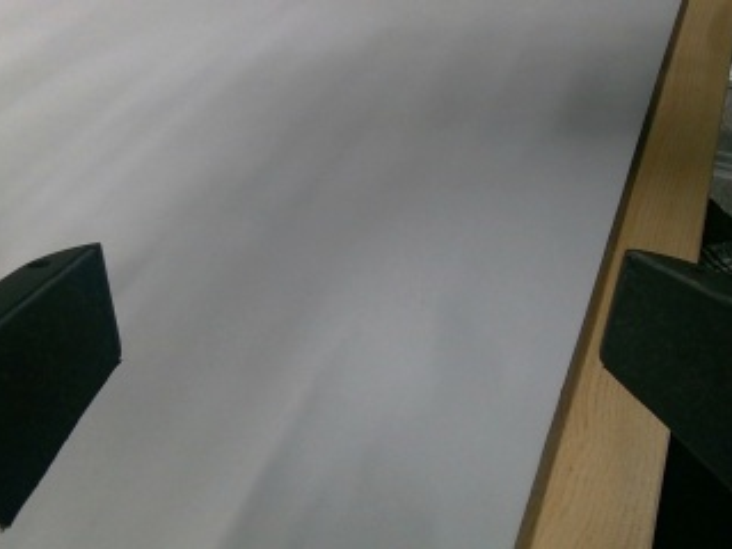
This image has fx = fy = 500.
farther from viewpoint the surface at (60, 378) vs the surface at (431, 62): the surface at (431, 62)
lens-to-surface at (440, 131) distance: 23.5 cm
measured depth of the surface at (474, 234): 19.4 cm
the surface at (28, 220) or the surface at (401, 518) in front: the surface at (401, 518)
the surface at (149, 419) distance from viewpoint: 14.7 cm
